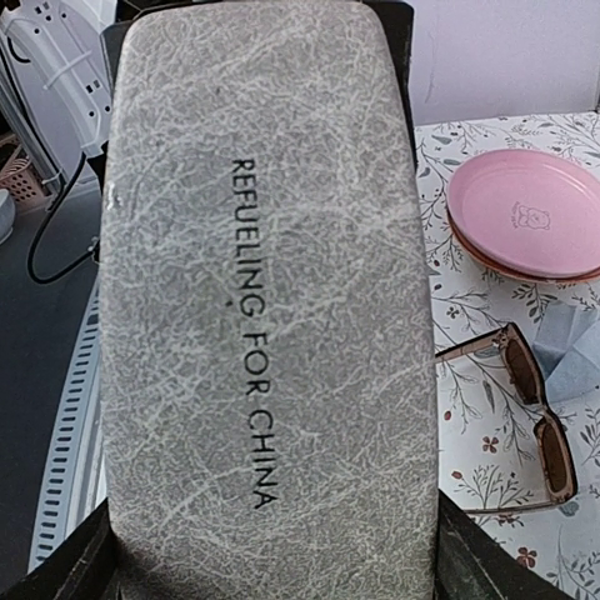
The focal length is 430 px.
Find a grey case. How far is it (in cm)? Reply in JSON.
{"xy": [268, 374], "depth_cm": 7.6}
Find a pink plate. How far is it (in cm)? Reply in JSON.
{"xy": [526, 206], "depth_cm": 40.0}
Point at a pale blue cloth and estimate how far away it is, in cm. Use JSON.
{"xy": [579, 346], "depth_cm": 29.0}
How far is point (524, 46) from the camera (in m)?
0.523
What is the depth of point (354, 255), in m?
0.078
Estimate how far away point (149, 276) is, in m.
0.078
